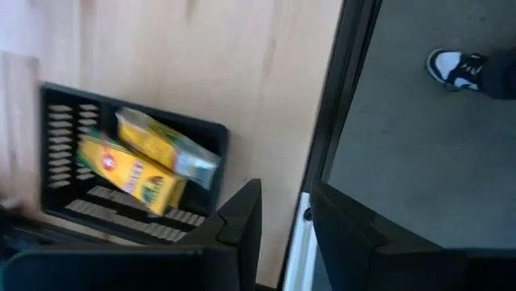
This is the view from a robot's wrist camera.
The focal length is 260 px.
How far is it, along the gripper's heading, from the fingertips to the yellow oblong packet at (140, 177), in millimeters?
around 102mm
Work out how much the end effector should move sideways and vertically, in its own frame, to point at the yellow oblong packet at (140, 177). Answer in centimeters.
left by 11.1cm; down by 4.4cm
